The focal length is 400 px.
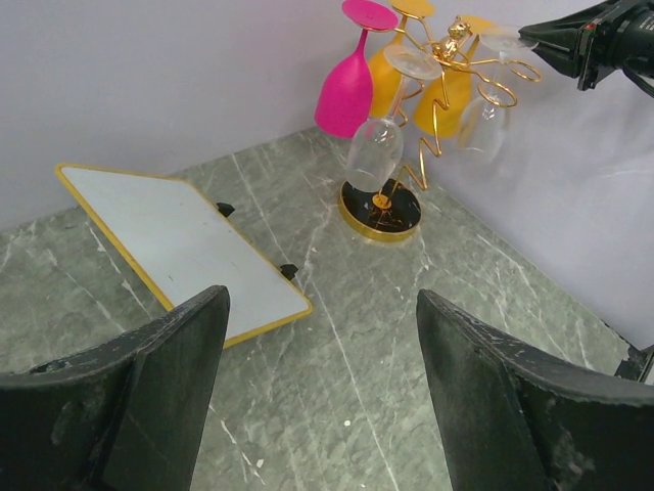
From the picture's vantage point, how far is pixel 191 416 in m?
0.116

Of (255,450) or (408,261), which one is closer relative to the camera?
(255,450)

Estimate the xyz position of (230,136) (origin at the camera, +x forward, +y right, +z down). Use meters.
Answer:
(0.708, -0.170, -0.198)

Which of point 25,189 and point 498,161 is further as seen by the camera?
point 498,161

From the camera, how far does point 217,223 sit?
0.577m

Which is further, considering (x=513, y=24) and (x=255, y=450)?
(x=513, y=24)

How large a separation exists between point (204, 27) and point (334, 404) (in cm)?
52.0

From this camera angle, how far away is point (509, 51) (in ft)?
1.546

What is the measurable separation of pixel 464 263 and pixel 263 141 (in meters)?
0.440

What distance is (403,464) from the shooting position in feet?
1.537

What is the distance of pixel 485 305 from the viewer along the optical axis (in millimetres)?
654

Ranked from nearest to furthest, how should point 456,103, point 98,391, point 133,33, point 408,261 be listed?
point 98,391 → point 133,33 → point 456,103 → point 408,261

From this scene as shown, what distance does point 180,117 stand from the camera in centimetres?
60.7

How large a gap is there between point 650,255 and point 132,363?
2.589 ft

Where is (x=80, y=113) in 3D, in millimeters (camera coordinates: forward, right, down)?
(500, -310, -171)

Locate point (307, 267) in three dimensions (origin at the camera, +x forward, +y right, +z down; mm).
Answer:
(616, -29, 29)

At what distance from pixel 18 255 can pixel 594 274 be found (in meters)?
0.909

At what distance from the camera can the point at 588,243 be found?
2.299 feet

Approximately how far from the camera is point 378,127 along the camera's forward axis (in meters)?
0.506

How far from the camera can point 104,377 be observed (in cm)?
7.2

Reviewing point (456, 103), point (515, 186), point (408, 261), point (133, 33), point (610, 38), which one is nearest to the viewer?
point (610, 38)

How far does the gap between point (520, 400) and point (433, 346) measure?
5.2 centimetres

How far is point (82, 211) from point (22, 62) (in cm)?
22.0
